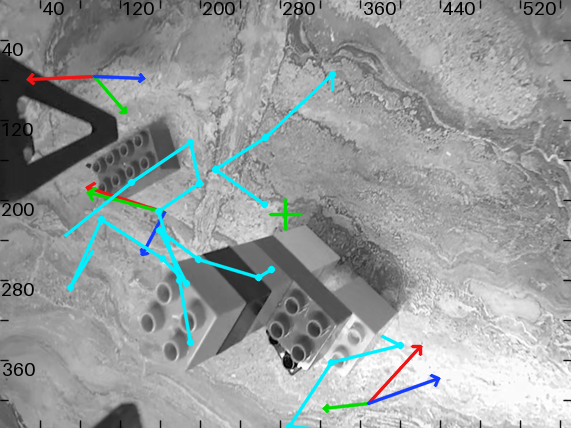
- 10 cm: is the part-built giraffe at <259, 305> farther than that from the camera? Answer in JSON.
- {"result": true}
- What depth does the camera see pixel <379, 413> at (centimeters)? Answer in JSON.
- {"result_cm": 28.2}
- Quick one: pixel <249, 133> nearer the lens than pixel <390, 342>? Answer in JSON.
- {"result": false}
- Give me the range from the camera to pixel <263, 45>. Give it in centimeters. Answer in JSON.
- {"result_cm": 30.6}
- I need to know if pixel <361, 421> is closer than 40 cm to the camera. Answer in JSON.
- {"result": true}
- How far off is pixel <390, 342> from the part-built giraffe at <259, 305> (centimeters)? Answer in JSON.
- {"result_cm": 9.9}
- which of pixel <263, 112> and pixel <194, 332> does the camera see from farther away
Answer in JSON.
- {"result": "pixel <263, 112>"}
